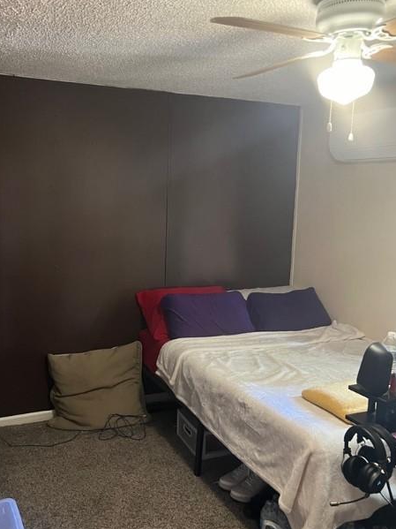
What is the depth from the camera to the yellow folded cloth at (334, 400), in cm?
210.4
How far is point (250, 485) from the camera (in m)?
2.465
